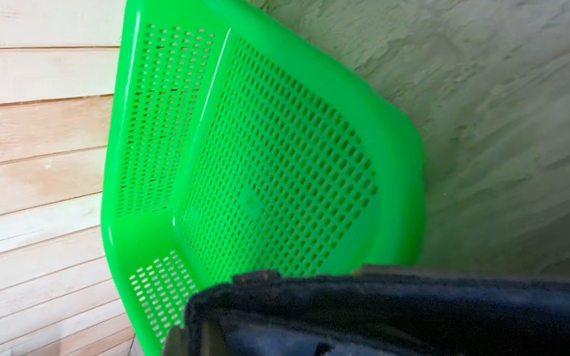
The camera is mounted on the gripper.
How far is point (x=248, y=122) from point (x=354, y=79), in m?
0.188 meters
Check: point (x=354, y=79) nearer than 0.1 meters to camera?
nope
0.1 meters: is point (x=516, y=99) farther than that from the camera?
yep
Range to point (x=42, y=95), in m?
0.277 meters
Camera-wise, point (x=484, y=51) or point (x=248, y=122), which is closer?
point (x=484, y=51)
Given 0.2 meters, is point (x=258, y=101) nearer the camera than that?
nope
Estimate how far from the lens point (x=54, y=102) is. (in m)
0.289 meters
